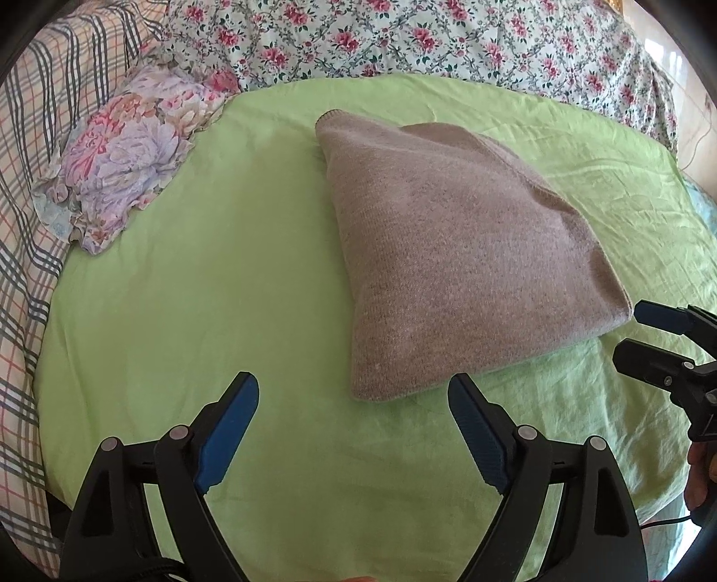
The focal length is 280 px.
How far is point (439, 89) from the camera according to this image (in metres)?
0.364

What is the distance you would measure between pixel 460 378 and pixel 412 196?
13.4 centimetres

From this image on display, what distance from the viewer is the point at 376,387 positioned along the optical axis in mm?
135

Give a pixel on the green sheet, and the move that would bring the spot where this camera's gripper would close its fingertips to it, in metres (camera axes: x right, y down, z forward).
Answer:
[201, 291], offset (-0.137, -0.041, 0.090)

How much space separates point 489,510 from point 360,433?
100 mm

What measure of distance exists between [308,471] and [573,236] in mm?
264

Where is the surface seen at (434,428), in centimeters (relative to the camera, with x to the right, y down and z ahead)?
(4.9, 7.9, 14.8)

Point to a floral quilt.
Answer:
(403, 35)

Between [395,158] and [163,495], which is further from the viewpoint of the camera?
[395,158]

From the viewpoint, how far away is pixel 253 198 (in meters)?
0.276

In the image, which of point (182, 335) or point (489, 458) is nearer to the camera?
point (489, 458)

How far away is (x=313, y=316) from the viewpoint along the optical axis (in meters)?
0.197

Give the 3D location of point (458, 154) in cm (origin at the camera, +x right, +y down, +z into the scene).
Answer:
(10.1, -13.9, 22.6)

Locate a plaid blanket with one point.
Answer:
(27, 134)

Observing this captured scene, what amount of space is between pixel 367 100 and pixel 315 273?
33.6cm

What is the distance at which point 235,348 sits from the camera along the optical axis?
0.618ft

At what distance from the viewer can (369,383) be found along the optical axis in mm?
137

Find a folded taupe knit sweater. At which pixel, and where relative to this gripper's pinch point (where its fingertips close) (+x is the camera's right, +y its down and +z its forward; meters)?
(456,268), offset (0.062, -0.053, 0.028)

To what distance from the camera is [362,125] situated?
266 millimetres

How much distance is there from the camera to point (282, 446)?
149mm

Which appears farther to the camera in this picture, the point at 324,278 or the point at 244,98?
the point at 244,98

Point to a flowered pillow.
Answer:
[125, 156]
